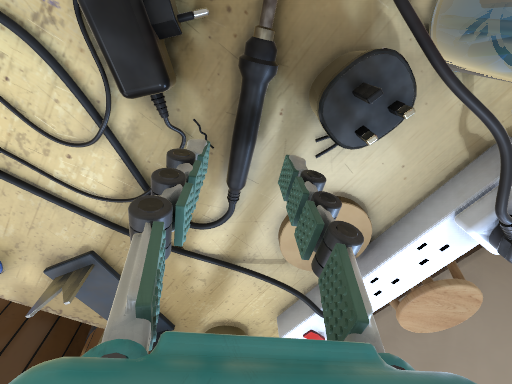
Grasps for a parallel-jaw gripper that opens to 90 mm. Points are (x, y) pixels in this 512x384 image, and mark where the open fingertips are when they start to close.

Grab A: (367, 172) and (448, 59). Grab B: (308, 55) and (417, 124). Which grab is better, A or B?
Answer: B

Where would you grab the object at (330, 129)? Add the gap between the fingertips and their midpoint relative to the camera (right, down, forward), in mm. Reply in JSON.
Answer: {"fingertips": [[325, 155], [406, 29]], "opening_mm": 80, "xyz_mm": [65, -56, 153]}

